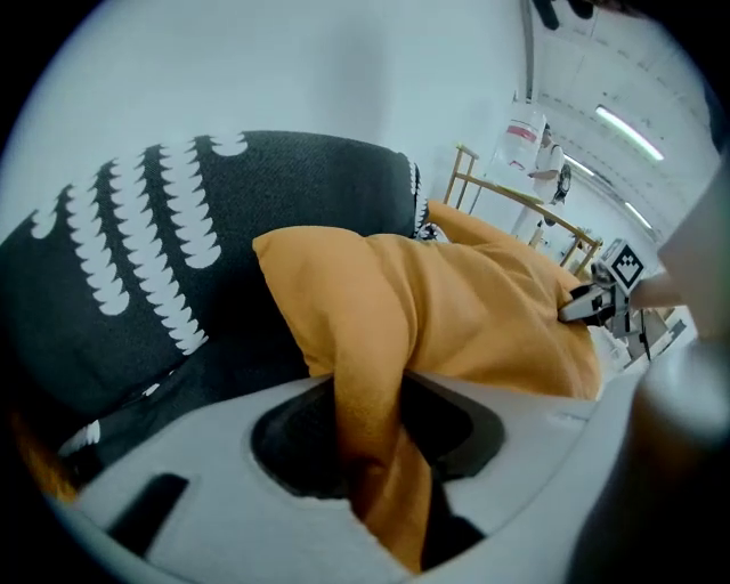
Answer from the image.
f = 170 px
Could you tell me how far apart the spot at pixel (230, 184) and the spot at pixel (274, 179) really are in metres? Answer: Approx. 0.060 metres
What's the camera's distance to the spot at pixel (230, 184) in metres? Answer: Approx. 0.161 metres
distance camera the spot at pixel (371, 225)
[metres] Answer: Approx. 0.373 metres
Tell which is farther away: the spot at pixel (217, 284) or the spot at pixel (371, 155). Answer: The spot at pixel (371, 155)
